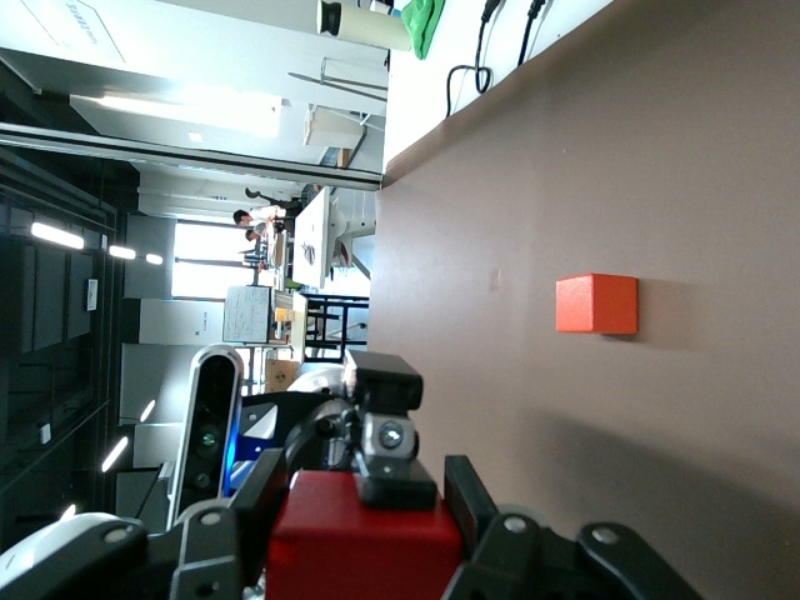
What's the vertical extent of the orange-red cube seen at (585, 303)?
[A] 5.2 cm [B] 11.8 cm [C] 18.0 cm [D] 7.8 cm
[A]
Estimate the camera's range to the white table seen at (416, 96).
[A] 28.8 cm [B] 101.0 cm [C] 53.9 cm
[B]
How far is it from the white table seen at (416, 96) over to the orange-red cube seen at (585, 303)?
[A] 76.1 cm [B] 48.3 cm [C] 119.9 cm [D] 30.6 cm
[A]
